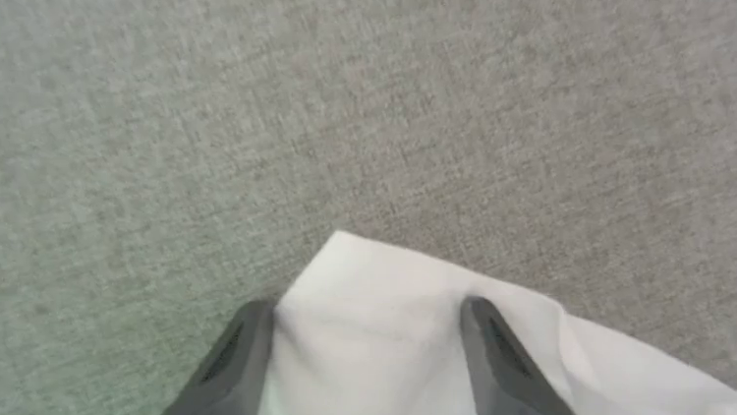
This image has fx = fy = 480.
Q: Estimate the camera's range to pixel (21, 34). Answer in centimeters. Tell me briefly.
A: The camera is separated from pixel (21, 34) by 11.0 centimeters.
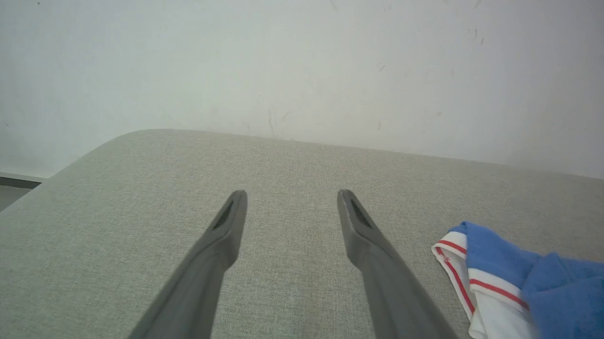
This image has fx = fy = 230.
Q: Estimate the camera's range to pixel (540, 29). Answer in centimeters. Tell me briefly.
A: The camera is separated from pixel (540, 29) by 41.7 centimeters.
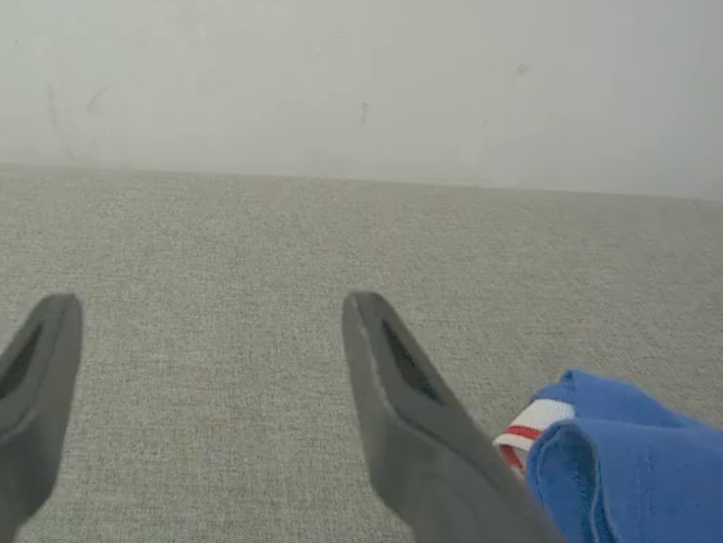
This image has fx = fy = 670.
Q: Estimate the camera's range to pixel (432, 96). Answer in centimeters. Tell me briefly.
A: The camera is separated from pixel (432, 96) by 59.3 centimeters.
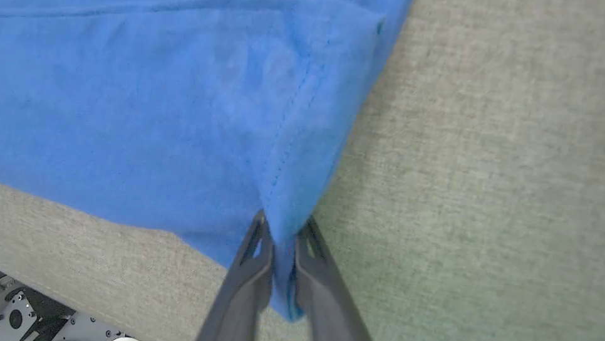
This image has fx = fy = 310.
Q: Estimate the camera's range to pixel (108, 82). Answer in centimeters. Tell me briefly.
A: The camera is separated from pixel (108, 82) by 11.9 centimeters.
